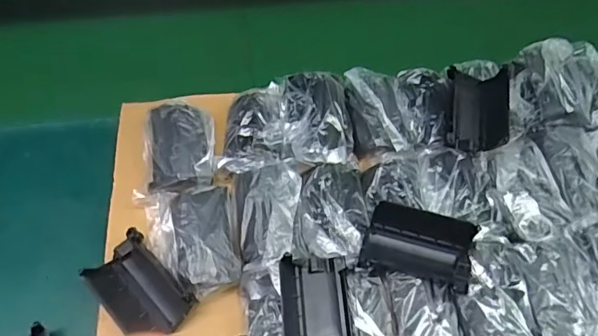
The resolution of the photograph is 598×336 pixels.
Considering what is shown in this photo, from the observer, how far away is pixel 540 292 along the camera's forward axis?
1.034 ft

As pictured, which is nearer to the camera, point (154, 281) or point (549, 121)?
point (154, 281)

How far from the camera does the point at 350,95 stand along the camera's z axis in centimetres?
39.5

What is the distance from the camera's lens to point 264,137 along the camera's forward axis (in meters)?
0.357

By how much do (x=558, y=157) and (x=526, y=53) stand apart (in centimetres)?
9.7

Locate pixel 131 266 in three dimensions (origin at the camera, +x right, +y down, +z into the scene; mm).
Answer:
(-115, 67, 325)

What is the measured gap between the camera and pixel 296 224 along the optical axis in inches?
13.05

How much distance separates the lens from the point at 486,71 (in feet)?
1.331

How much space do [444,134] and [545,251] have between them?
11.0cm

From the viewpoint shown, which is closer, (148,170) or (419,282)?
(419,282)

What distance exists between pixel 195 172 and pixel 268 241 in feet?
0.246

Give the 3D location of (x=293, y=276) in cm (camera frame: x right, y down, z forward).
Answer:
(-0.4, 7.0, 30.5)

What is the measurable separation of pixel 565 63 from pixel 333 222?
9.46 inches

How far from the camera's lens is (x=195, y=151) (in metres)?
0.354

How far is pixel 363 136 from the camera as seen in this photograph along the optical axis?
14.74 inches

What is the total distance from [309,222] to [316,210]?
1.0cm

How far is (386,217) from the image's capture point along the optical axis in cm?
33.0

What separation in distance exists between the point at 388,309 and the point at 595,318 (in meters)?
0.134

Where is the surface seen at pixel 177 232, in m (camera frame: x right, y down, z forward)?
(-0.082, 0.044, 0.319)

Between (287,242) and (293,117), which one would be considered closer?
(287,242)

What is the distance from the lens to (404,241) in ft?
1.070
